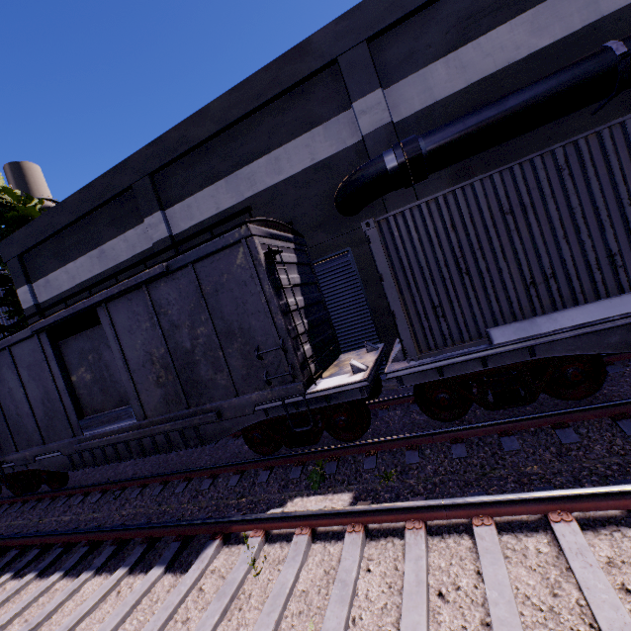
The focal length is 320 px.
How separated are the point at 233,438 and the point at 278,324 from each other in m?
5.14

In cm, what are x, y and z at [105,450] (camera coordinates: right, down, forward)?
(-555, 356, 834)

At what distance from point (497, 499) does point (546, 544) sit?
520 millimetres

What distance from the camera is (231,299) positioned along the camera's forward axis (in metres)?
6.31

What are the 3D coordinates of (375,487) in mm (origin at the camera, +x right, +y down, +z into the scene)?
(983, 2830, 5219)

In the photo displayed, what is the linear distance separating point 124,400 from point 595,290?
13.7 meters

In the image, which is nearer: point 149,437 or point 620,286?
point 620,286

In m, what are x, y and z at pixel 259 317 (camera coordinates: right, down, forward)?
(-1.09, 0.05, 6.17)

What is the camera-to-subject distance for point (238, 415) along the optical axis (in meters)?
6.61

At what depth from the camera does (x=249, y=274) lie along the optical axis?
610cm

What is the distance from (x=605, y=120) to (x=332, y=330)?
8.78 metres

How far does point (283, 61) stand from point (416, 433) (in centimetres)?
1152

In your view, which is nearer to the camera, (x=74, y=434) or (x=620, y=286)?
(x=620, y=286)

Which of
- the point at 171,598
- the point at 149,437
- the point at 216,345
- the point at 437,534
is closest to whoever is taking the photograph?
the point at 437,534

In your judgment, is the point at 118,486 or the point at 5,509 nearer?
the point at 118,486

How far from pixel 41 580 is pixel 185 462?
3.55 metres

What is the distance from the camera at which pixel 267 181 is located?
11.1 metres

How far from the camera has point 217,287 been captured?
6.38 meters

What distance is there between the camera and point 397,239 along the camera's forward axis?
5.51 meters

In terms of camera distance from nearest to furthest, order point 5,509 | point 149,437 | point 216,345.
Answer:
point 216,345, point 149,437, point 5,509

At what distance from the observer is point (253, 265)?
19.7 ft

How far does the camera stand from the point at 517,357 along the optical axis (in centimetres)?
511

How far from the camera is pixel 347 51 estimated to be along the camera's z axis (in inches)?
376
